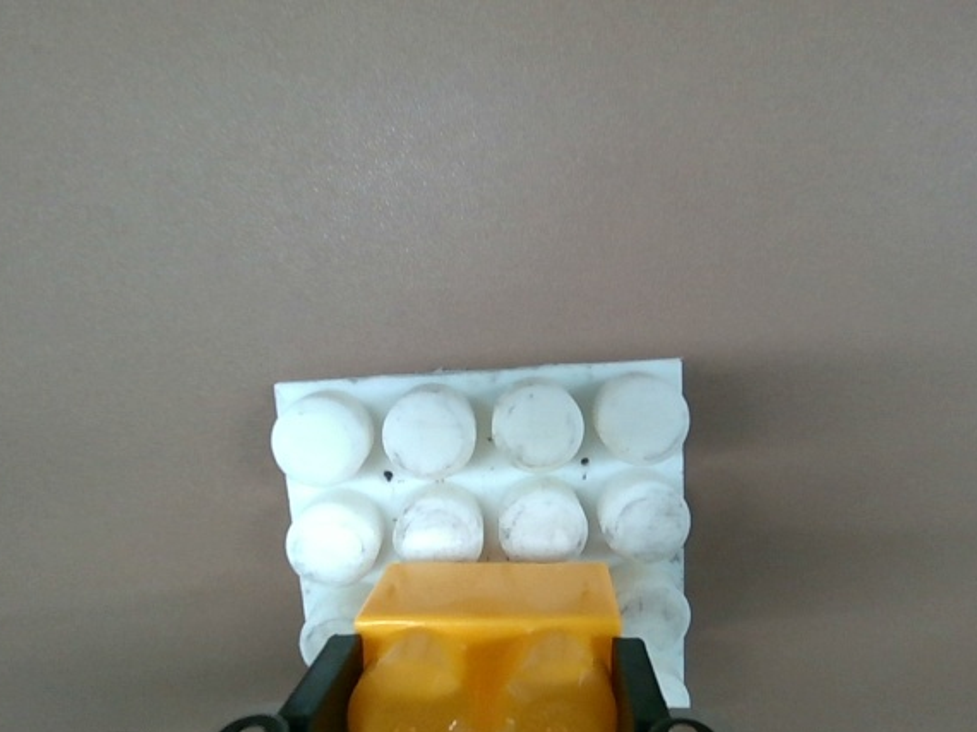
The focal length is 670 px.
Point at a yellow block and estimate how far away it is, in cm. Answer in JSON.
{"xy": [479, 650], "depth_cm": 15.1}
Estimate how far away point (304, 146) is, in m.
0.197
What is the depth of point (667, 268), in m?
0.211
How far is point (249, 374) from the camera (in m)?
0.210
